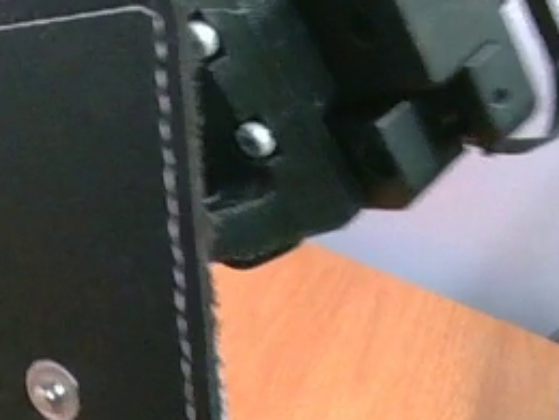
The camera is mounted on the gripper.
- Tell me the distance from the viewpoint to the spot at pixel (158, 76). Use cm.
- about 9.7 cm
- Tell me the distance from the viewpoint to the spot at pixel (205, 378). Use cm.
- about 10.3 cm
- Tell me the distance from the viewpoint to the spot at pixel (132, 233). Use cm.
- about 10.2 cm
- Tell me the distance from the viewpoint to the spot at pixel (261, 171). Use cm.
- about 16.3 cm
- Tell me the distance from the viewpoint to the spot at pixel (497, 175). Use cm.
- about 75.5 cm
